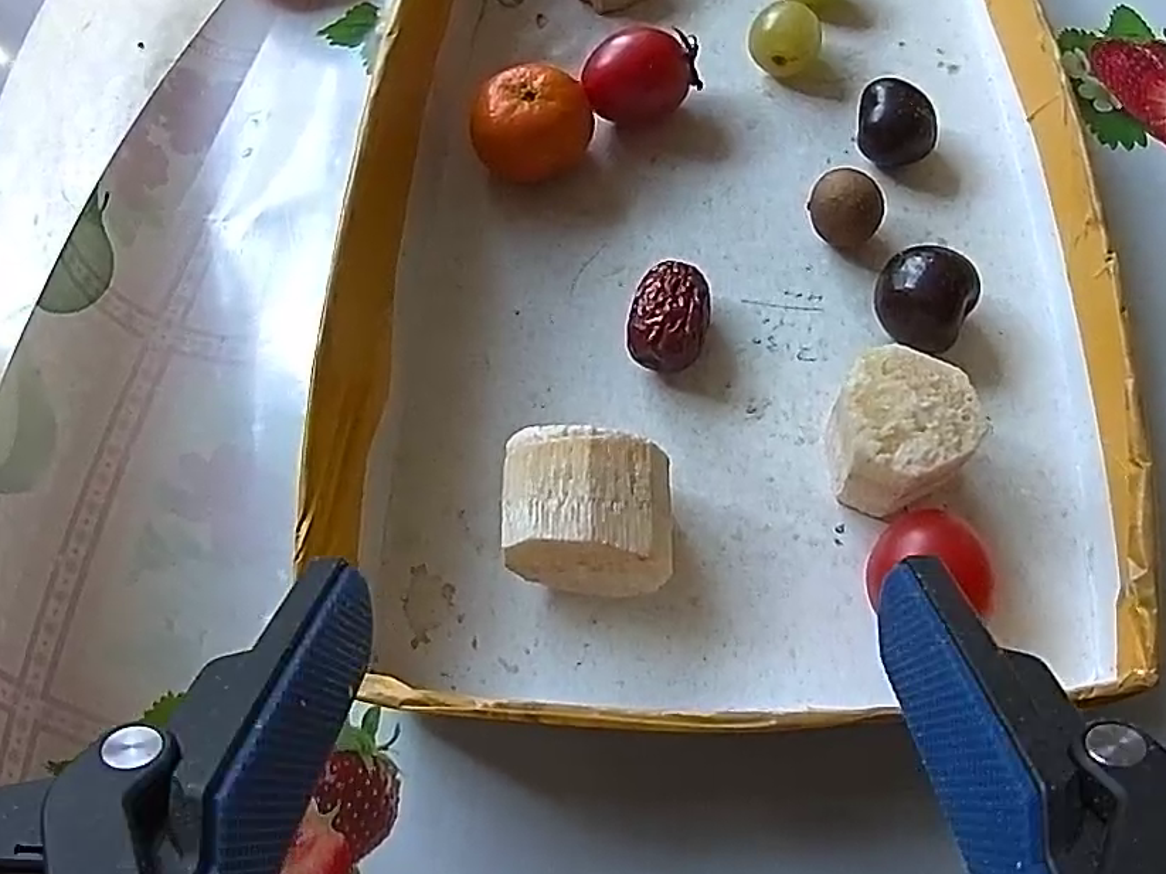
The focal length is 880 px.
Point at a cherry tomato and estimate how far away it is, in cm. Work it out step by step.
Position in the image: (638, 72)
Endpoints: (580, 80), (696, 71)
Span in pixels = √((696 − 580)² + (80 − 71)²) = 116 px
Physical span ≈ 3.5 cm
Depth = focal length × physical span ÷ span in pixels = 880 × 3.5 ÷ 116 = 26.6 cm
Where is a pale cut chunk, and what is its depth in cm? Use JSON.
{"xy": [906, 424], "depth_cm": 18.3}
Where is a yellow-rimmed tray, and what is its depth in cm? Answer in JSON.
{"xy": [472, 322], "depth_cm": 24.0}
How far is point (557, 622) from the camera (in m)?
0.20
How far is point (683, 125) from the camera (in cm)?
26.8
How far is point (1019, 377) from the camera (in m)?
0.22
